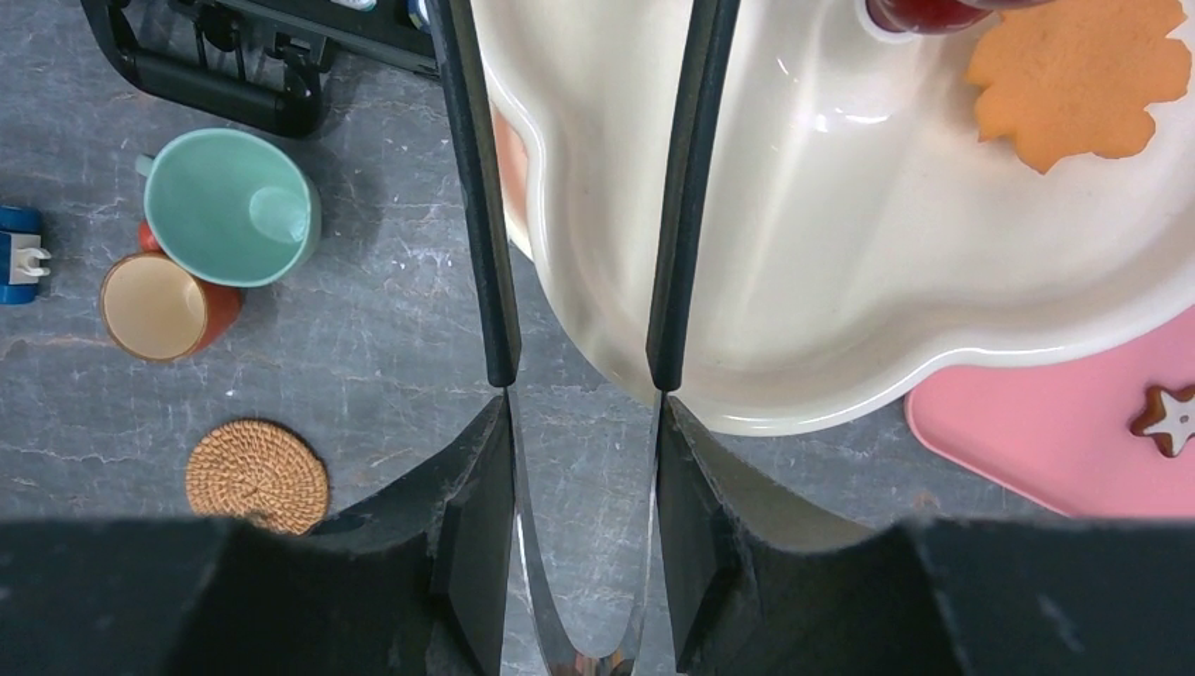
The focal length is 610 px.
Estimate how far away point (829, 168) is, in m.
0.16
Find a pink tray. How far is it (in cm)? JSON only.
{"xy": [1026, 423], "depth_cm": 40.0}
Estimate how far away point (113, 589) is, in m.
0.03
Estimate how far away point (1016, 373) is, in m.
0.40
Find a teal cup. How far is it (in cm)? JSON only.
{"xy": [230, 190], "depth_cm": 37.7}
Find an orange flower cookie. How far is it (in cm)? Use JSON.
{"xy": [1077, 62], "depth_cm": 13.2}
